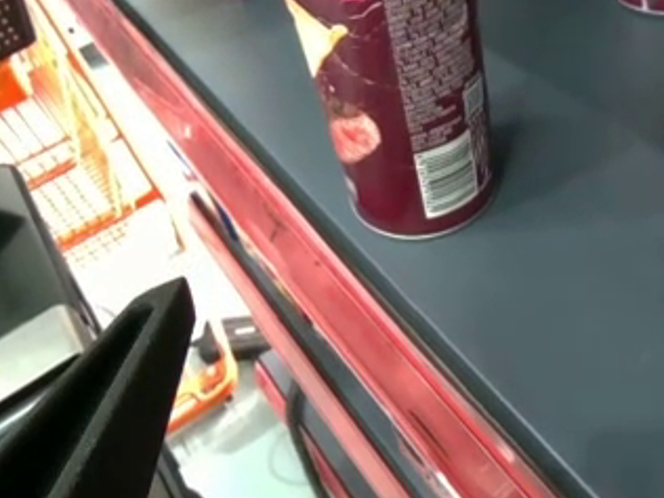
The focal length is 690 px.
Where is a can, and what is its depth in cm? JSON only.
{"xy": [381, 1], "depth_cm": 22.3}
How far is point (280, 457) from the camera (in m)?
1.246
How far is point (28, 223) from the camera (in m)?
0.513
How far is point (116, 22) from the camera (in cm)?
47.5
